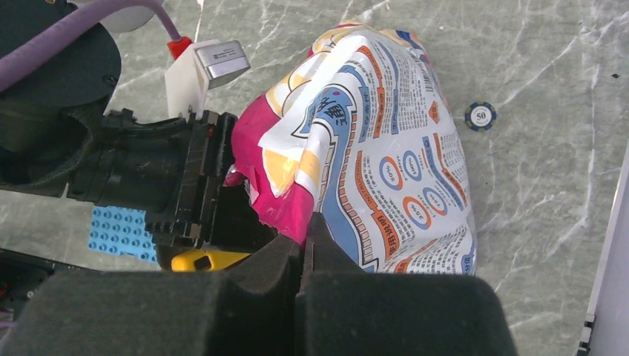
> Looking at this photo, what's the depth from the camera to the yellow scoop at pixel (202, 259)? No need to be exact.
24 cm
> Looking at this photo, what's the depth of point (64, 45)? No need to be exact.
13 cm
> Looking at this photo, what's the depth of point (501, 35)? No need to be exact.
42 cm
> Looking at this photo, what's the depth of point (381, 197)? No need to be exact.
21 cm
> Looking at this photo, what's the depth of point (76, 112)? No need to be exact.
13 cm
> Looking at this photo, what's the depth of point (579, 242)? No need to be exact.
42 cm
